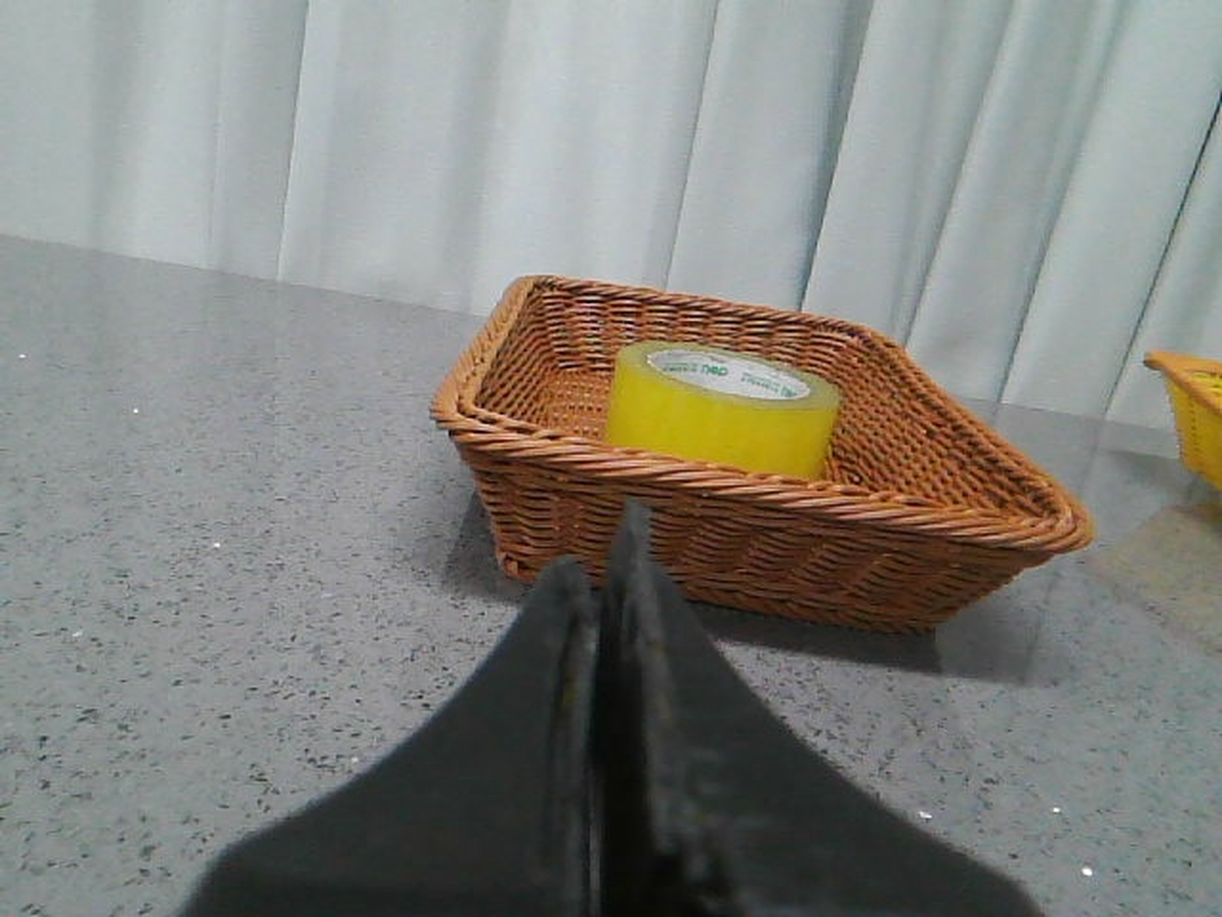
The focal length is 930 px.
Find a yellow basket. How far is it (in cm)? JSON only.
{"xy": [1194, 381], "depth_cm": 60.6}
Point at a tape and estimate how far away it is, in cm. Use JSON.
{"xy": [697, 402], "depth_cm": 41.3}
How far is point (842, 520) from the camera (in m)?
0.314
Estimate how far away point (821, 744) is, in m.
0.292
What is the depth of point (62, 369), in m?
0.495
